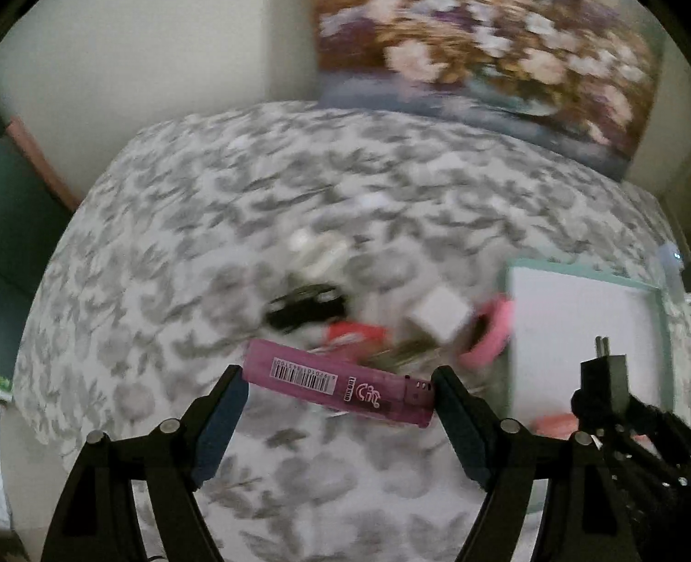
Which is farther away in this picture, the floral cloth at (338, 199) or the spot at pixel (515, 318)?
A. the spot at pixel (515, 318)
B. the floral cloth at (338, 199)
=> B. the floral cloth at (338, 199)
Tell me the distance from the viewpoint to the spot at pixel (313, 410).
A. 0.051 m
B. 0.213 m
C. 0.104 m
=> B. 0.213 m
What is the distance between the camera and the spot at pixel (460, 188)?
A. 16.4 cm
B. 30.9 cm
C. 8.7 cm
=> B. 30.9 cm
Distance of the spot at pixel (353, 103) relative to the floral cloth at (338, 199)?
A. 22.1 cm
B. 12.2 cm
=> A. 22.1 cm
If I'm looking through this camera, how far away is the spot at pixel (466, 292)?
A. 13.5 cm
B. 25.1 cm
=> B. 25.1 cm
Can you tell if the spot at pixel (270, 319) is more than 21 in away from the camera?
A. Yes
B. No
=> B. No
